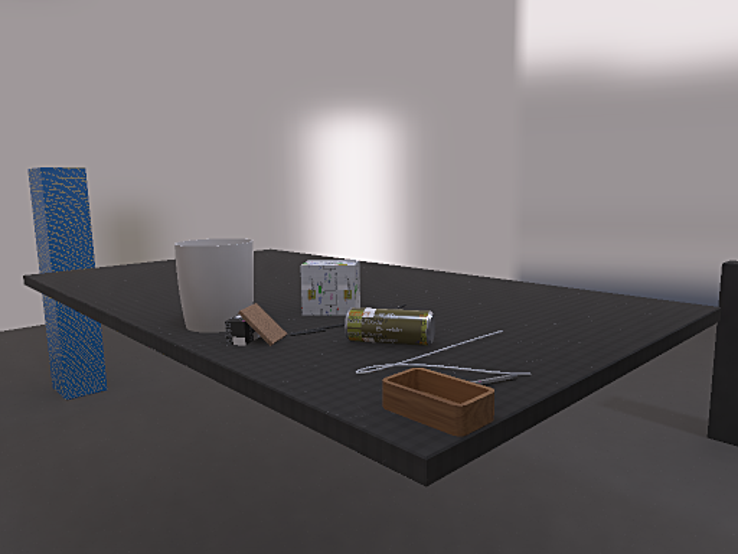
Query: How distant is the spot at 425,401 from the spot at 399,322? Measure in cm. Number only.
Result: 27.9
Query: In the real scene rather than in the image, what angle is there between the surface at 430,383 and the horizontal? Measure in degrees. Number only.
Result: 90
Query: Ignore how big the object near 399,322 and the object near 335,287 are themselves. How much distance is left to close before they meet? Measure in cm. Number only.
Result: 14.4
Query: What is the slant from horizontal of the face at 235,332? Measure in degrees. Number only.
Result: 90
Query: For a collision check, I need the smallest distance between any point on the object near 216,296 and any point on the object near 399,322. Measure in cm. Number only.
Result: 20.3
